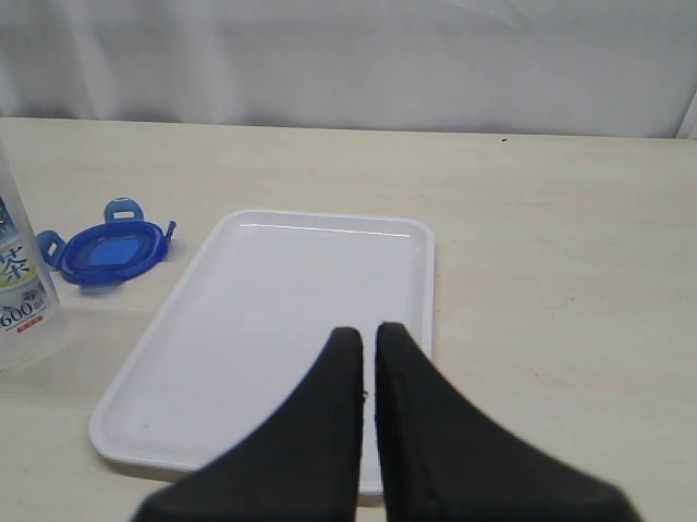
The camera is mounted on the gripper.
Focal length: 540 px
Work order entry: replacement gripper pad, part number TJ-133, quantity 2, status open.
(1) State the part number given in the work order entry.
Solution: The part number is TJ-133.
(2) I'm wondering how far pixel (455, 299) is from the table at (158, 299). Measure in inches. Return JSON.
Solution: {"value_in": 9.4}
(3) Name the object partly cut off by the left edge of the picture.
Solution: A clear container with a printed label
(4) Give an estimate of the distance between the white tray at (261, 326) and pixel (146, 82). Measure in inches. Return JSON.
Solution: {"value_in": 18.4}
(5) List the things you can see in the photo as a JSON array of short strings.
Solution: ["white tray", "blue lid", "clear bottle with a label", "wooden table", "pale curtain", "black gripper fingers"]
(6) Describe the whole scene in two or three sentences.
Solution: An empty white tray rests on a light wooden table, with a blue lid-like object and part of a clear labelled container to its left. Two black gripper fingers reach in from the bottom of the view, and a pale curtain or sheet hangs behind the table.
(7) Looking at this photo, what's the depth of the white tray at (261, 326)? Measure in inches. Return JSON.
Solution: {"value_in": 16.0}
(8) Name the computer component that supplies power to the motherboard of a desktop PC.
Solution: The power supply unit
